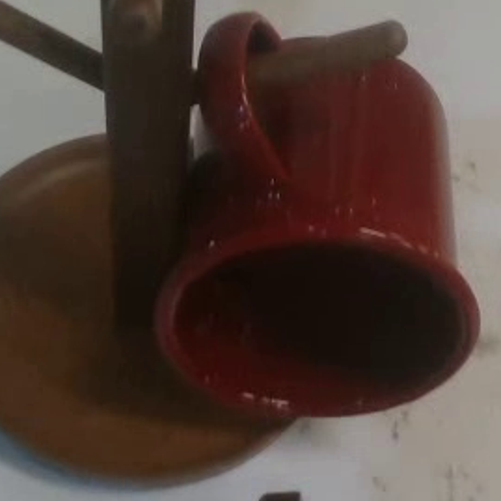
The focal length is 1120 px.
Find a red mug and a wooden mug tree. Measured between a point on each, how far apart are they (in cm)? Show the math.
Red mug: pixel (317, 298), depth ≈ 39.7 cm
Wooden mug tree: pixel (56, 261), depth ≈ 42.1 cm
Offset across the image ≈ 9.9 cm
Depth offset = 42.1 - 39.7 = 2.4 cm
Distance = sqrt(offset across the image^2 + depth offset^2) = sqrt(9.9^2 + 2.4^2) = 10.2 cm
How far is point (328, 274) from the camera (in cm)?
40.2
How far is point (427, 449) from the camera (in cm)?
42.5
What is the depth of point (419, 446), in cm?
42.4
